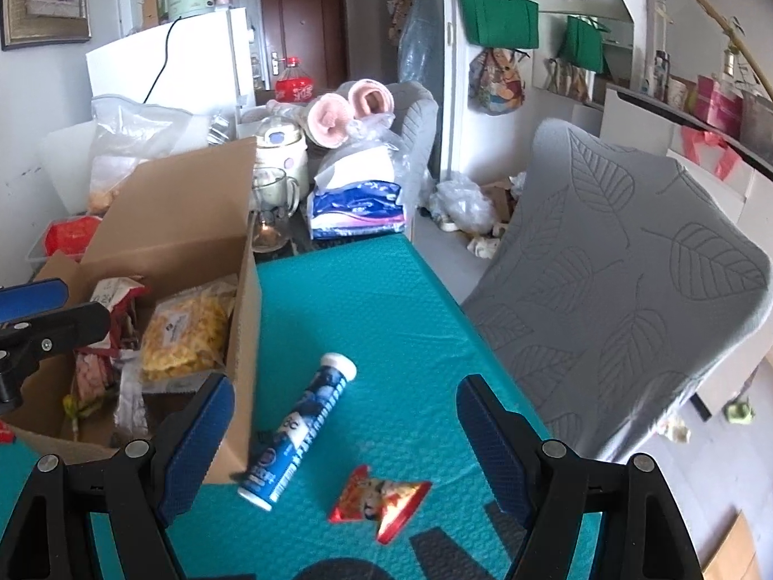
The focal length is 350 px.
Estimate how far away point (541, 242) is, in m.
0.462
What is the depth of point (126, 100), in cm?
39.3
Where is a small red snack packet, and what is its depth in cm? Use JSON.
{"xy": [381, 503], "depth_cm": 18.5}
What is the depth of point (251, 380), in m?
0.286
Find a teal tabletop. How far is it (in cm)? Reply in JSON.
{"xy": [381, 304], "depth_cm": 38.8}
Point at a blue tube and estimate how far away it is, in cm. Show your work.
Location: (297, 433)
Opposite edges: (283, 420), (313, 439)
Size in the image = √((313 - 283)² + (439 - 420)²) = 36 px
True size ≈ 2.7 cm
Depth = focal length · true size / size in the image = 350 · 2.7 / 36 = 26.3 cm
